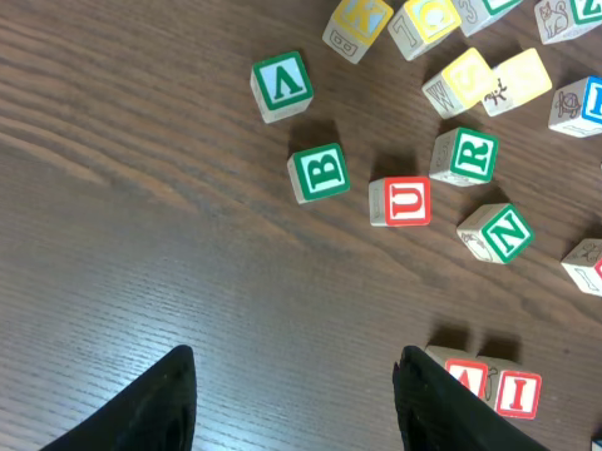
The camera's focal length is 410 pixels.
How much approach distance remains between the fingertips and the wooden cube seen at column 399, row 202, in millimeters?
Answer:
164 mm.
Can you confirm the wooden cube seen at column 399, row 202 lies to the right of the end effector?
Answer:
Yes.
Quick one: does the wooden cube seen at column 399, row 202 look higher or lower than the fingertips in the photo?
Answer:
Higher.
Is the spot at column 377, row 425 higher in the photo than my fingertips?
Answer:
No.
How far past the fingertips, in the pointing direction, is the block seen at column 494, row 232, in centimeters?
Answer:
16.4 cm.
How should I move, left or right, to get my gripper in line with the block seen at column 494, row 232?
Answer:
Right.
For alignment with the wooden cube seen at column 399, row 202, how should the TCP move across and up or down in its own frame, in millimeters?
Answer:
67 mm to the right, 26 mm down.
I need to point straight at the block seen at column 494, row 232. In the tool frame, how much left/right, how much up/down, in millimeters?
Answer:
131 mm to the right, 47 mm down.
